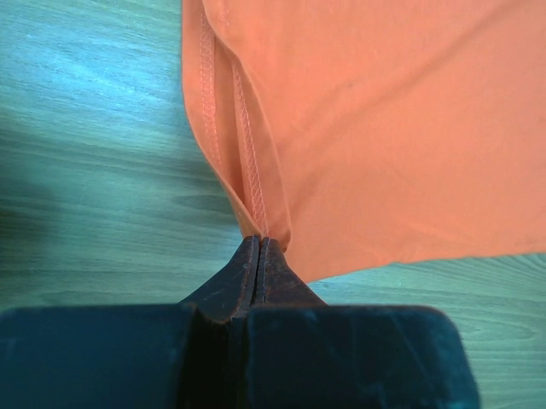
<question>What's the depth of point [126, 135] in this frame?</question>
<answer>18.1 centimetres.</answer>
<question>Between point [62, 106] and point [370, 70], which is nearer the lens?</question>
<answer>Point [62, 106].</answer>
<question>Is point [60, 180] more than 10 centimetres from where the picture was taken? Write 1 for yes and 0 for no.</question>
<answer>1</answer>
<question>For this image, determine the depth of point [473, 25].</question>
<answer>21.8 centimetres.</answer>
<question>What's the spatial distance between point [105, 227] and point [60, 180]?</question>
<answer>3.4 centimetres.</answer>
<question>Find the depth of point [76, 293].</question>
<answer>19.1 centimetres.</answer>
